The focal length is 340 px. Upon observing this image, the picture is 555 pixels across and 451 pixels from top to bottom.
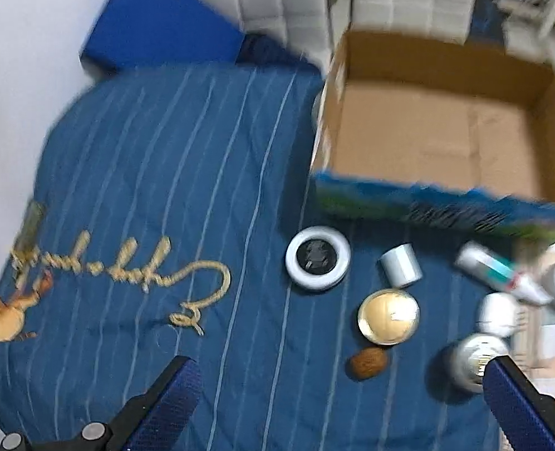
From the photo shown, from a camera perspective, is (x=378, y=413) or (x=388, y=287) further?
(x=388, y=287)

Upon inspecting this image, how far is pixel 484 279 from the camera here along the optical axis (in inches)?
13.35

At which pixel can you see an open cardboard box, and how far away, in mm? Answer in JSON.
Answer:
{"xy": [451, 141], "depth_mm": 422}

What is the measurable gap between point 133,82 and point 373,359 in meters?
0.592

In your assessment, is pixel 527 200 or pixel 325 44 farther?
pixel 325 44

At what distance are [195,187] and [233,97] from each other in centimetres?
16.3

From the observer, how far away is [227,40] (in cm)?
83.6

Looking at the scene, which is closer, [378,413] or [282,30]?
[378,413]

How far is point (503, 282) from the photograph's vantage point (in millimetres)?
322

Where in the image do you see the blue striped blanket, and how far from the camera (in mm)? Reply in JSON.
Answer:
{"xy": [145, 191], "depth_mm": 480}

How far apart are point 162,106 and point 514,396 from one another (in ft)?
1.915

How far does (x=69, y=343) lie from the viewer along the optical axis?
0.415m

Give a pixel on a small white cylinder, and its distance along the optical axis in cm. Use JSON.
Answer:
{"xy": [401, 265], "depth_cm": 35.2}

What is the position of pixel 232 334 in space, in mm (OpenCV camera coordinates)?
(-55, 126, 383)

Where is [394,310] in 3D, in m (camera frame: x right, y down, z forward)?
(0.121, 0.089, 0.332)

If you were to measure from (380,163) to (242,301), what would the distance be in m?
0.248

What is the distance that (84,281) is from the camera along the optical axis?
0.447 metres

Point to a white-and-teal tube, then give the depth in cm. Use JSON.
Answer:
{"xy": [498, 272], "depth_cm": 32.4}

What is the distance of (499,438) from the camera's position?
267 mm

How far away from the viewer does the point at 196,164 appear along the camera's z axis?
1.580ft

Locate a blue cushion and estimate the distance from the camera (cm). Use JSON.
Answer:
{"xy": [161, 21], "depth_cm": 66.4}

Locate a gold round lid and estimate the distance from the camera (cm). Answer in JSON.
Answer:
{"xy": [388, 317], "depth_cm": 33.2}

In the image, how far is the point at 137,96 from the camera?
0.536m
